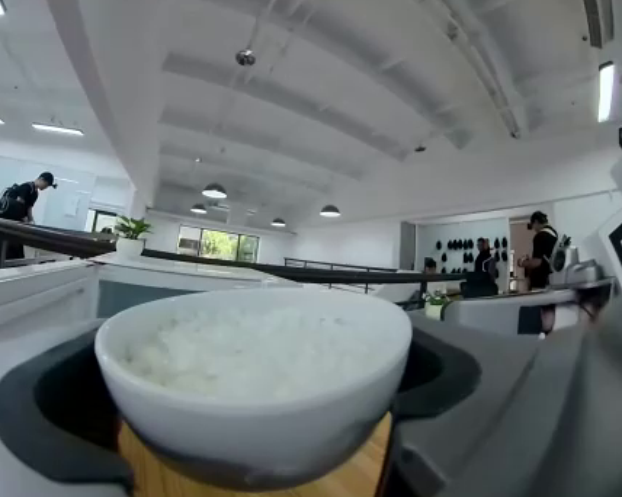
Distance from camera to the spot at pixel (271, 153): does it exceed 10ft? Yes
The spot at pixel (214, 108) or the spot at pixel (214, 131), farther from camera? The spot at pixel (214, 131)
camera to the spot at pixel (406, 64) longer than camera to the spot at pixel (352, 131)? No
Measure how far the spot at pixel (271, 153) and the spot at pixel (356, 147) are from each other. 6.6ft
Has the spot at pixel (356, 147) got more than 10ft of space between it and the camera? Yes
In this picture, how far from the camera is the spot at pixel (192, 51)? 6.7ft
